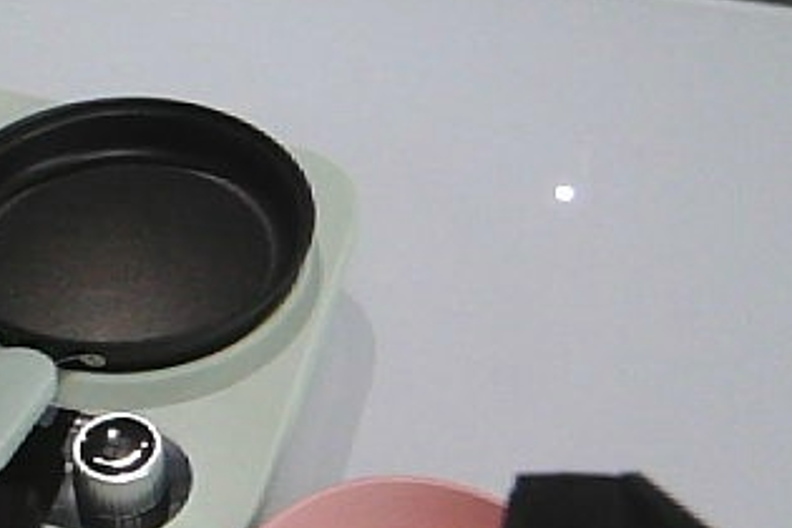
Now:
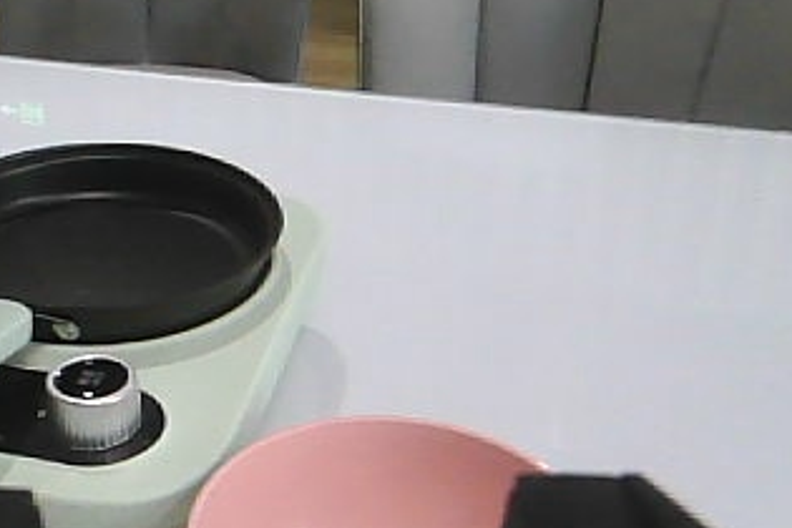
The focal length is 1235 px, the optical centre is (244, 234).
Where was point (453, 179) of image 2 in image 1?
[496, 81]
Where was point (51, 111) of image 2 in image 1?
out of view
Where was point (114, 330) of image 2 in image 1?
[140, 358]
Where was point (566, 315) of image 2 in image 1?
[603, 273]
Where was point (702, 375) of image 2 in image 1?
[736, 355]
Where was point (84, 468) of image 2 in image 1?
out of view
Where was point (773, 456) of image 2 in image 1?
out of view
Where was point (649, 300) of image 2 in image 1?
[690, 253]
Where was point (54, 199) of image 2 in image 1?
[76, 160]
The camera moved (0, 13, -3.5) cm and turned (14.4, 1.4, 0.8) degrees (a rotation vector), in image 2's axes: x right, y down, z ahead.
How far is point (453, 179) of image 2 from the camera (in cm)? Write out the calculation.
In image 1: (496, 81)
Lens distortion: small
With the camera's turn undone = (496, 81) rotated by (-14.4, -1.4, -0.8) degrees = (465, 390)
Parallax in y = 390 - 179 = 211 px
Pixels from centre = 390 - 234 = 156 px
Depth = (focal length · move down - pixels from centre · move ahead) / parallax = (1235 · 13 - 156 · (-3.5)) / 211 = (16055 - (-546)) / 211 = 16601 / 211 = 78.7 cm
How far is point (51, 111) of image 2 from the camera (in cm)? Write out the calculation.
In image 1: out of view, so can't triangulate
Depth by eye ≈ 87.2 cm
